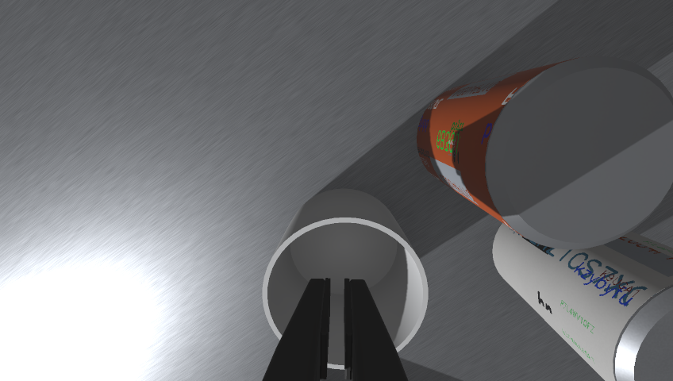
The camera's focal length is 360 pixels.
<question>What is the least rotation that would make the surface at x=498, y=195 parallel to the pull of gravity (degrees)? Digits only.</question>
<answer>45</answer>
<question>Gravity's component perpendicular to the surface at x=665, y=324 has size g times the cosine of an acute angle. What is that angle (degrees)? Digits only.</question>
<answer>0</answer>
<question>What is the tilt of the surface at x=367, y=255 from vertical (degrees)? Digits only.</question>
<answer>90</answer>
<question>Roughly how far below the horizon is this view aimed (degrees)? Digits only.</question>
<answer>78</answer>
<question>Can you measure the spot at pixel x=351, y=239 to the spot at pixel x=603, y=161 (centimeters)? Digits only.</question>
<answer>15.9</answer>
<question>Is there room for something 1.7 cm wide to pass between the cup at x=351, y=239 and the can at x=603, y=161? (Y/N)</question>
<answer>Y</answer>
